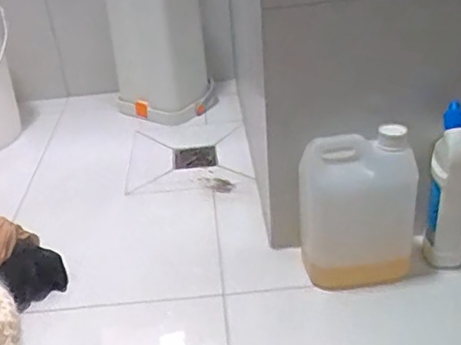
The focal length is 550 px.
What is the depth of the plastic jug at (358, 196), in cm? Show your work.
Endpoints: (357, 134), (357, 287)
True size ≈ 22.6 cm
Size in pixels = 287 - 134 = 153 px
Distance from the camera = focal length · true size / size in pixels = 550 · 22.6 / 153 = 81.2 cm
